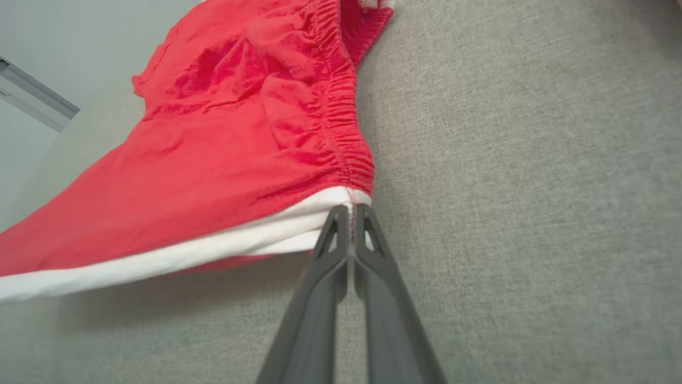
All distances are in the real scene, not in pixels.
[request] Measure how far point (355, 0) and point (420, 281) are from each other. No need to be exact.
[reply] Roughly 18 cm.
[request] distance between point (239, 146) and point (362, 93)? No need to be exact.
[reply] It's about 9 cm.
[request] Of point (239, 146) and point (420, 281), which lies nearer to the camera?
[reply] Looks like point (420, 281).
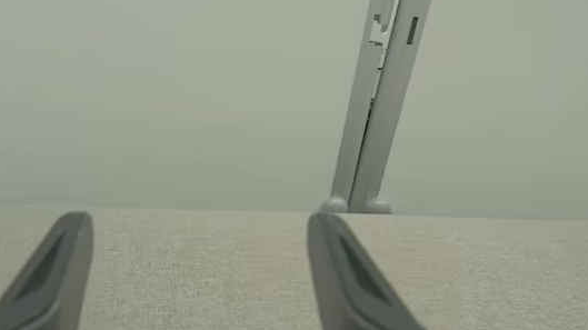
[request] Measure how far point (283, 228) and point (414, 191) are from each other. No need to be exact.
[reply] Roughly 42 cm.
[request] distance between point (52, 58) and point (467, 189)? No need to be exact.
[reply] It's about 61 cm.
[request] Of point (581, 309) and point (414, 191), which lies nearer to the camera?
[reply] Looks like point (581, 309).
